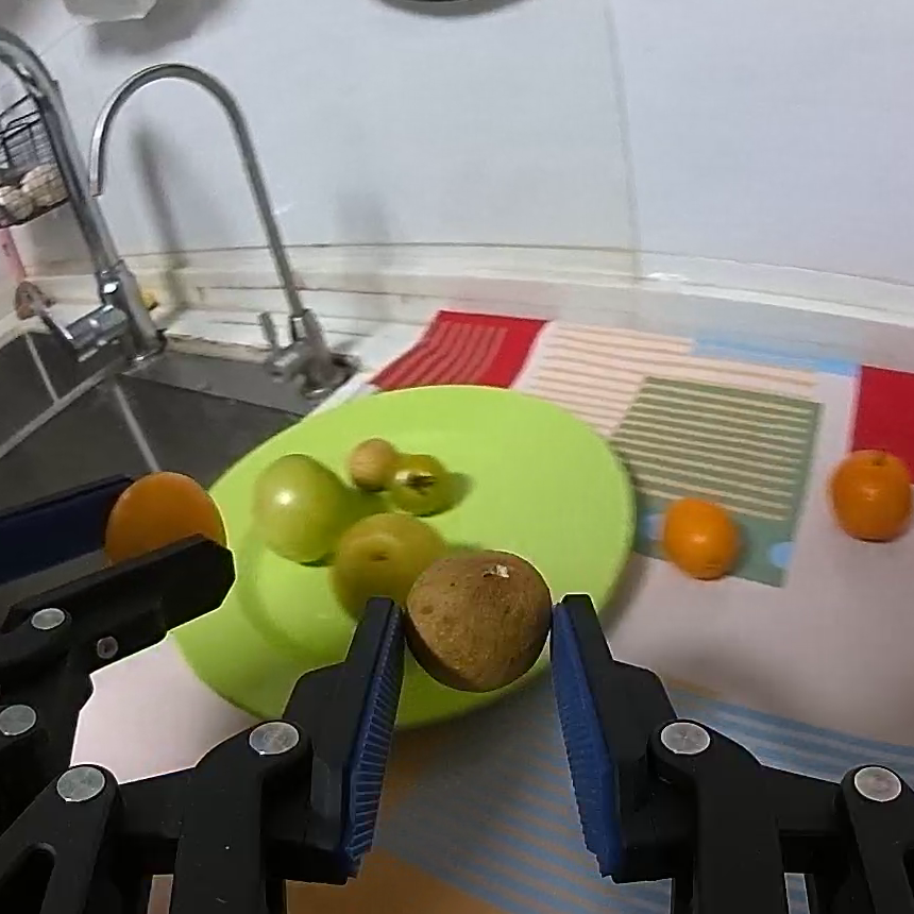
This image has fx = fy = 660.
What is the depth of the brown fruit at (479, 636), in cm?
12.8
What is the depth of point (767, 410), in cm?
33.6
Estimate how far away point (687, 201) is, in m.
0.363
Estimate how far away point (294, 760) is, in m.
0.072
